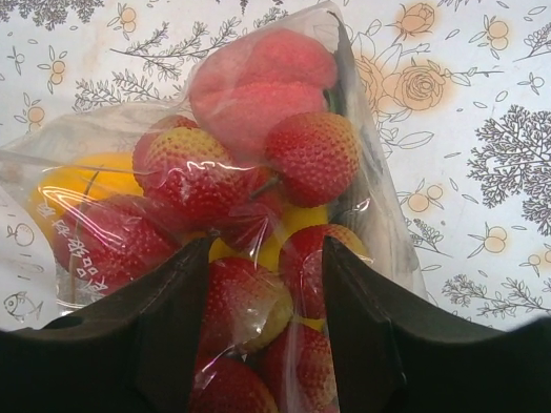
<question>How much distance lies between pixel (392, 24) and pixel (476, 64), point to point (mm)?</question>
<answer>About 53 mm apart.</answer>
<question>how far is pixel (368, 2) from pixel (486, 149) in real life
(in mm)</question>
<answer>approx 109 mm</answer>
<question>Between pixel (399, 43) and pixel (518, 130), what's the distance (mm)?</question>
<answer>About 83 mm, straight-line.</answer>
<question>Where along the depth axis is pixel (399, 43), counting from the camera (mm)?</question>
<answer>The camera is 238 mm from pixel (399, 43).</answer>
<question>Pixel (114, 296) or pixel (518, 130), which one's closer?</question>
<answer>Going with pixel (114, 296).</answer>
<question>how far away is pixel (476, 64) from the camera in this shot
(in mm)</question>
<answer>That's 232 mm.</answer>
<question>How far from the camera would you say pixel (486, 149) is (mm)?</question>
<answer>Its depth is about 233 mm.</answer>
